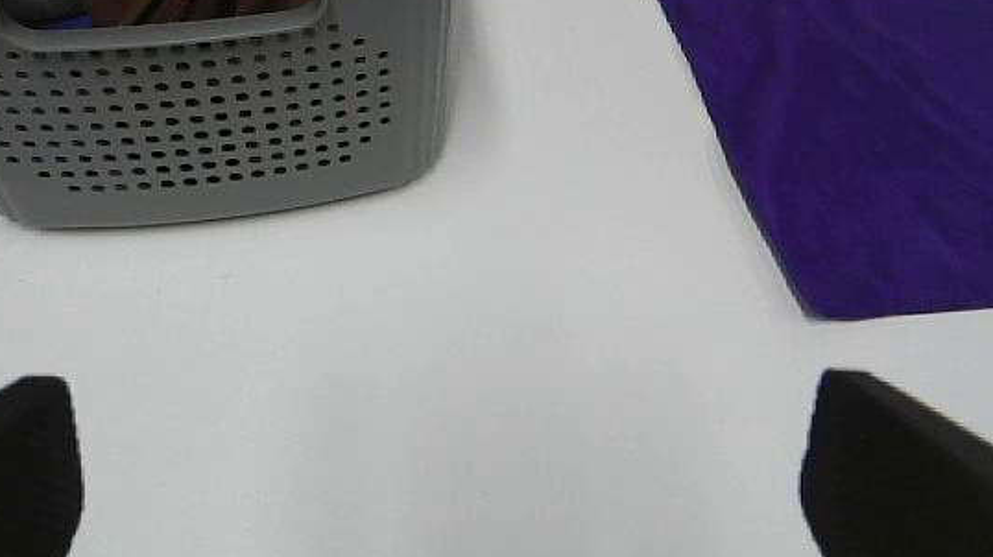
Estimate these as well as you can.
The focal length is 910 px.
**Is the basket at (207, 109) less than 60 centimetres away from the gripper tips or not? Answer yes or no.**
yes

